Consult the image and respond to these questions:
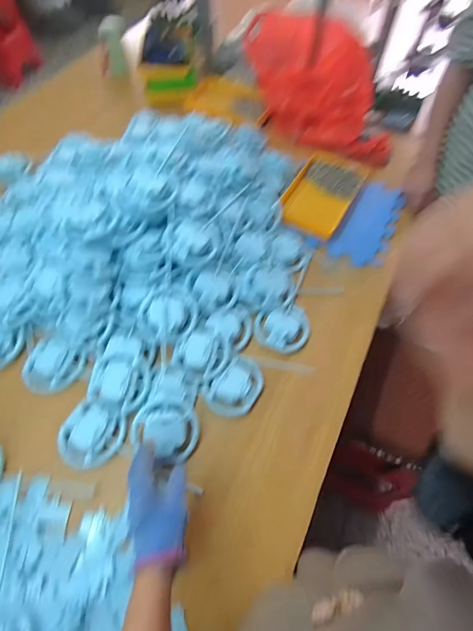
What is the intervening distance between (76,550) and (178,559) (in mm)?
192

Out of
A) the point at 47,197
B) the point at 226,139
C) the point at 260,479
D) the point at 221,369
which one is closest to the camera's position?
the point at 260,479

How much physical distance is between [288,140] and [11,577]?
115.1 cm

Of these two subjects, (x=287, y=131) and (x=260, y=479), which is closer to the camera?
(x=260, y=479)

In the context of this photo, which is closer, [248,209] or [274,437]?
[274,437]

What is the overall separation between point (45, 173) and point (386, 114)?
3.557 ft

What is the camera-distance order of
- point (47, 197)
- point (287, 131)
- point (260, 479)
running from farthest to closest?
point (287, 131) → point (47, 197) → point (260, 479)

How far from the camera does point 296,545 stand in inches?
19.76

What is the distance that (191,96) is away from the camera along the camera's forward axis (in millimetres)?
1121

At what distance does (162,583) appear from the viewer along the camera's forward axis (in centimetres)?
37.7

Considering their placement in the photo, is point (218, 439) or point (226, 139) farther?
point (226, 139)

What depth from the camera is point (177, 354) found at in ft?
1.992

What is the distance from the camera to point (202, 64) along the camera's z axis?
1.108 meters

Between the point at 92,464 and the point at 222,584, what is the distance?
0.257 meters

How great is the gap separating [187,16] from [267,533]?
6.336ft

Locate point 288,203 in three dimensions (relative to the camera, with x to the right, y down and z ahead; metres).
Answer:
(0.126, -0.272, 0.809)

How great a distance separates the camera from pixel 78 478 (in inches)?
20.92

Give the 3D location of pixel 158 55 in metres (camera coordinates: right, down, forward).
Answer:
(-0.243, -0.816, 1.046)

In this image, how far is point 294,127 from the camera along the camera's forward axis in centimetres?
100.0

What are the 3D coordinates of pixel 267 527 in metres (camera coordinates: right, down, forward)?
(0.047, 0.320, 0.511)

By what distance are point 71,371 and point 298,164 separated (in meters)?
0.746

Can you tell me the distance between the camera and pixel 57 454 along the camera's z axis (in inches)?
21.45

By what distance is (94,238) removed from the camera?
0.608 meters
